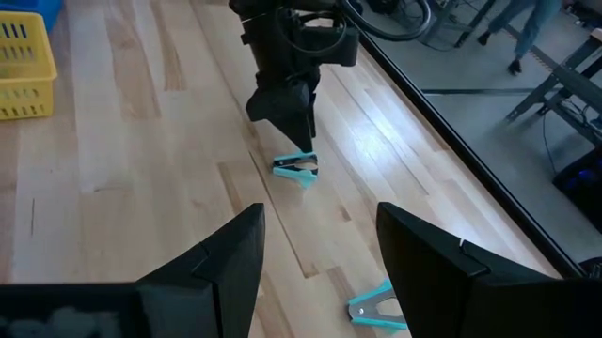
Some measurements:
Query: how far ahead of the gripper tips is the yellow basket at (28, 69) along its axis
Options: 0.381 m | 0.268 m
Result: 0.268 m
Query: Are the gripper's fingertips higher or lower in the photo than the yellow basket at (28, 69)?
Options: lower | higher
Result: lower
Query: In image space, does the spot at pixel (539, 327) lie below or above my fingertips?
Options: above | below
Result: below
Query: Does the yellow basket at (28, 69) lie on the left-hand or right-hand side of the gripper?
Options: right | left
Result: left
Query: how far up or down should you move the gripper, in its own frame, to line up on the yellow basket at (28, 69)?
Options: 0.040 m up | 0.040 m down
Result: 0.040 m up
